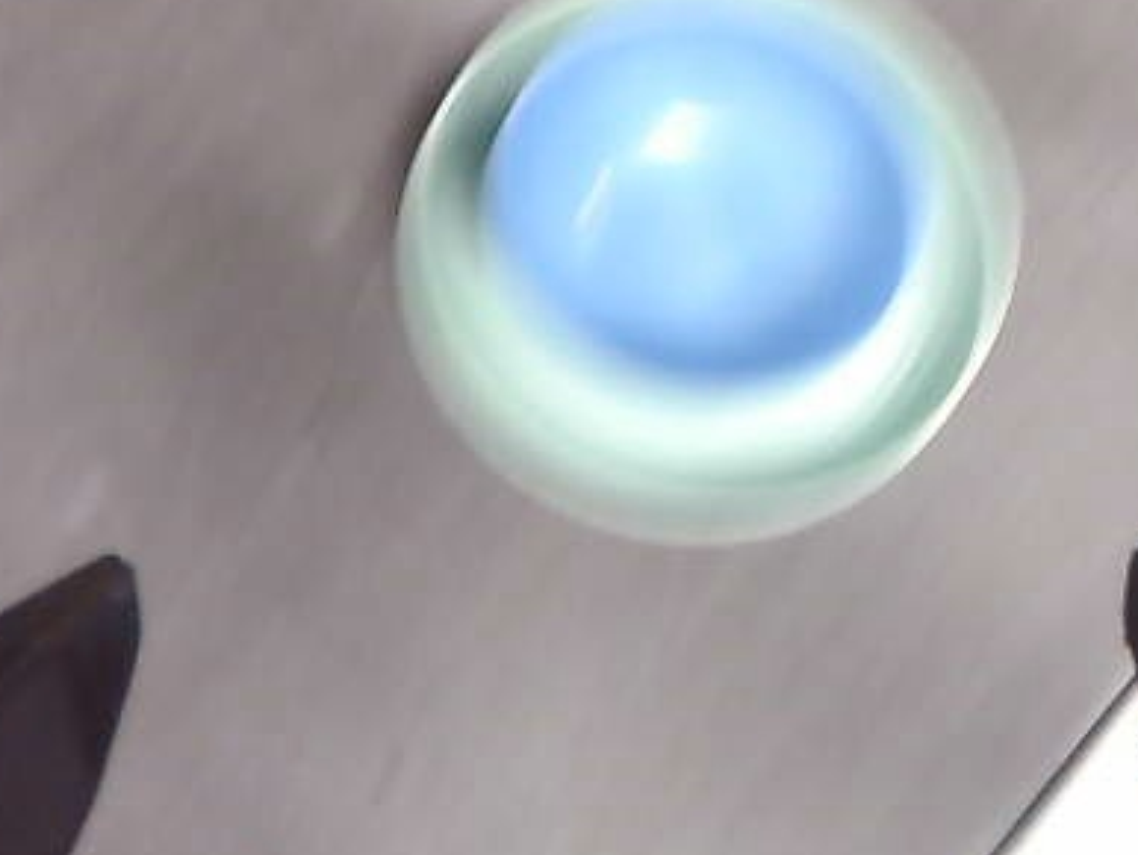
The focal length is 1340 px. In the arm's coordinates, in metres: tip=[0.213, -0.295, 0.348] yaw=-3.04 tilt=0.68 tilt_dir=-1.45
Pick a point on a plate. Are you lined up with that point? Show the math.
Plate: pixel (529, 414)
Spot straight below the gripper: (665, 681)
Offset right in the picture ~ -0.045 m
Offset up in the picture ~ 0.086 m
Picture right, in the arm's axes = (cos(yaw), sin(yaw)) = (cos(-3.04), sin(-3.04)) = (-0.995, -0.101)
Picture up, in the arm's axes = (-sin(yaw), cos(yaw)) = (0.101, -0.995)
Move = offset right * picture right + offset up * picture up = -0.045 * (-0.995, -0.101) + 0.086 * (0.101, -0.995) = (0.053, -0.081) m
Target = tip + move = (0.213, -0.295) + (0.053, -0.081) = (0.266, -0.376) m
Distance to move = sqrt(0.053**2 + (-0.081)**2) = 0.097 m
Lined up (within 0.02 m)? 0.097 >= 0.02, so no
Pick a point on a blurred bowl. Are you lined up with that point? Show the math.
Blurred bowl: pixel (697, 199)
Spot straight below the gripper: (665, 681)
Offset right in the picture ~ 0.015 m
Offset up in the picture ~ 0.162 m
Picture right, in the arm's axes = (cos(yaw), sin(yaw)) = (cos(-3.04), sin(-3.04)) = (-0.995, -0.101)
Picture up, in the arm's axes = (-sin(yaw), cos(yaw)) = (0.101, -0.995)
Move = offset right * picture right + offset up * picture up = 0.015 * (-0.995, -0.101) + 0.162 * (0.101, -0.995) = (0.001, -0.163) m
Target = tip + move = (0.213, -0.295) + (0.001, -0.163) = (0.214, -0.458) m
Distance to move = sqrt(0.001**2 + (-0.163)**2) = 0.163 m
Lined up (within 0.02 m)? 0.163 >= 0.02, so no
